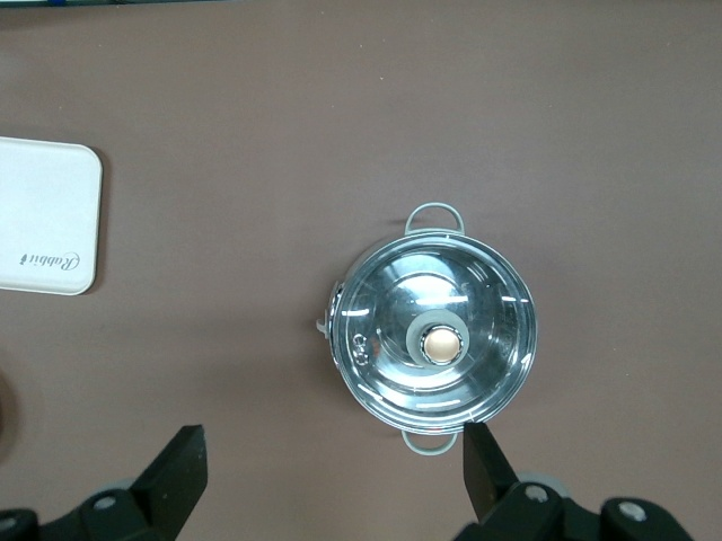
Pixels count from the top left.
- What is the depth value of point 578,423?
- 65.3 cm
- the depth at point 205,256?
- 64.4 cm
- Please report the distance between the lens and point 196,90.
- 63.2 cm
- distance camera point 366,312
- 59.2 cm
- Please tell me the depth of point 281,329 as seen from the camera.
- 64.9 cm
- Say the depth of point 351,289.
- 53.8 cm
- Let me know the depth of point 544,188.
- 63.7 cm
